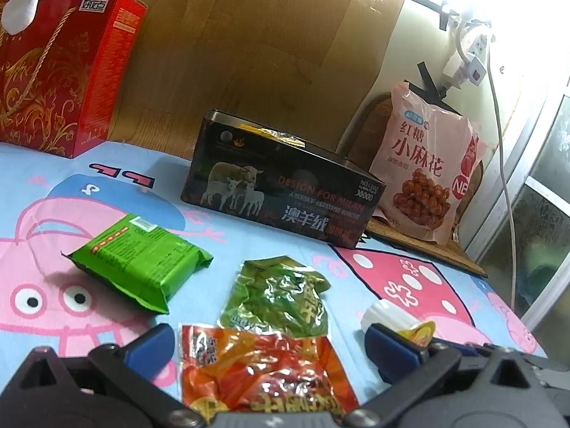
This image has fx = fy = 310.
What's the z-distance of the red pouch at column 261, row 371 from the camera?
5.6 in.
How long would a straight line from the crinkled green pouch at column 278, row 297 to the green packet at column 139, row 256 be?
3.6 in.
Ignore everything else; how wide is the crinkled green pouch at column 278, row 297?
2.6 in.
How far is the green packet from me, looking through this camera?
6.4 in.
